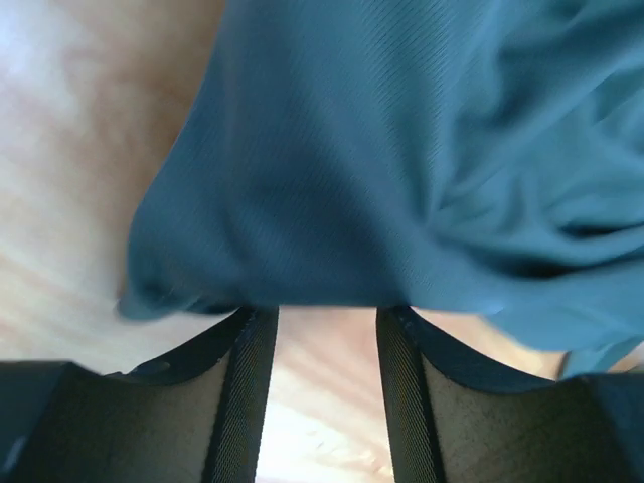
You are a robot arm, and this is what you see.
### The cloth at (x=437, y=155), left or right of the fingertips, and how much? Measure in meters. No need to be exact.
0.03 right

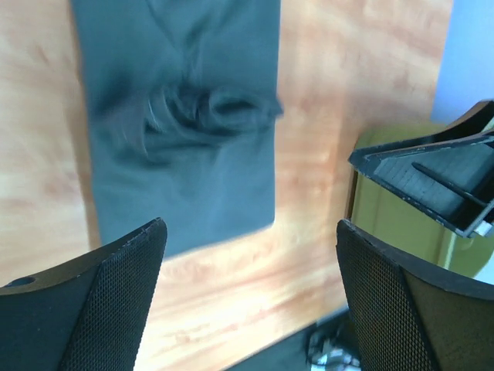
### The grey cloth at (x=179, y=73), left or right of the fingertips, and how much? Measure in meters. No need to be exact.
0.06 left

